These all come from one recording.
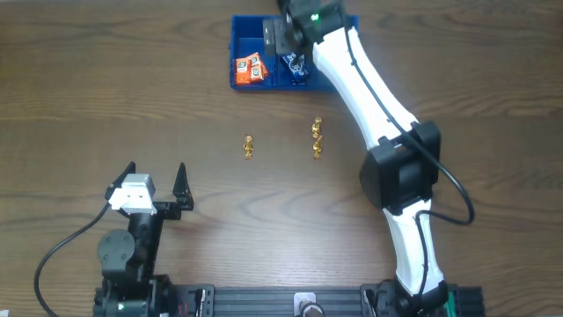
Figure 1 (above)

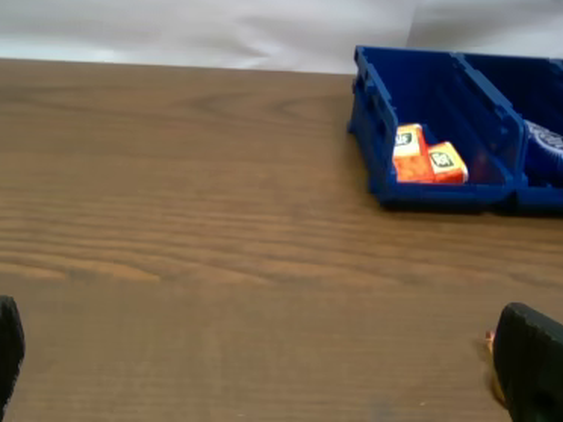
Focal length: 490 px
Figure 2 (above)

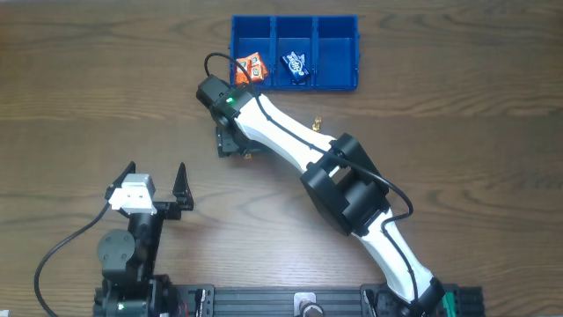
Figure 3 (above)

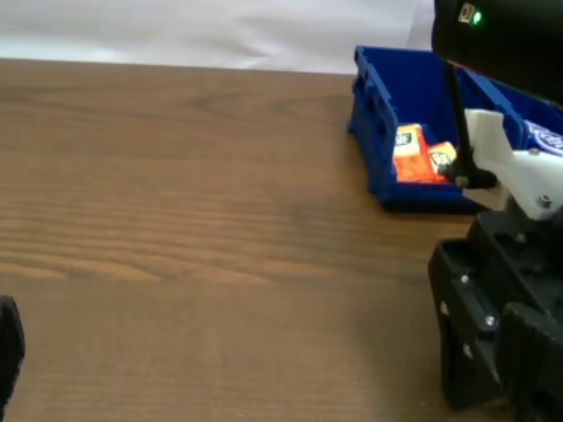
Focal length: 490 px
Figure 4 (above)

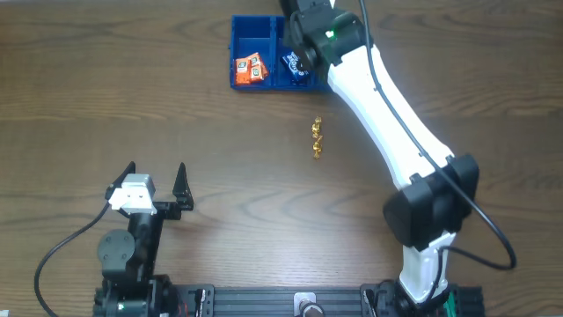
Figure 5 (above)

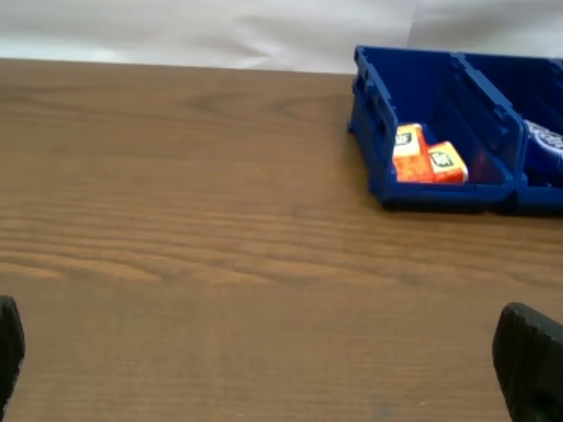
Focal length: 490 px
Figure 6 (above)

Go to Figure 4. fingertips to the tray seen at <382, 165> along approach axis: 11 inches
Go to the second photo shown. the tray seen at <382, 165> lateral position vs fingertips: right: 3 inches
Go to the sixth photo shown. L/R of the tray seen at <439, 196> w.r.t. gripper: right
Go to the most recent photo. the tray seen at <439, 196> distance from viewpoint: 15 inches
